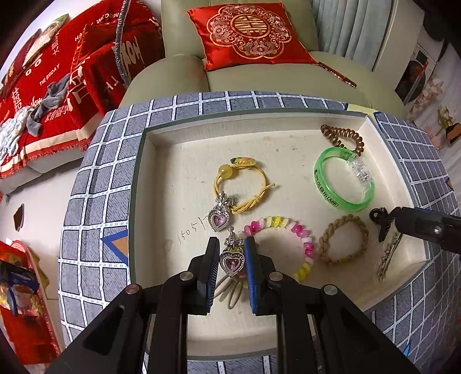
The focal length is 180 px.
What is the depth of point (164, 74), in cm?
38.0
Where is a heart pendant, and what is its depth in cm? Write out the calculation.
Location: (232, 263)
Edges: (223, 251), (240, 270)
Size in the image = sqrt((240 - 223)^2 + (270 - 251)^2) = 25 px
Actual size ≈ 1.9 cm
Depth = focal length * actual size / size in the image = 180 * 1.9 / 25 = 13.7 cm
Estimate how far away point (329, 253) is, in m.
0.14
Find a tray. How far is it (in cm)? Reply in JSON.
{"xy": [180, 157], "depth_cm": 18.2}
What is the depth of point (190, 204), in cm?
15.9
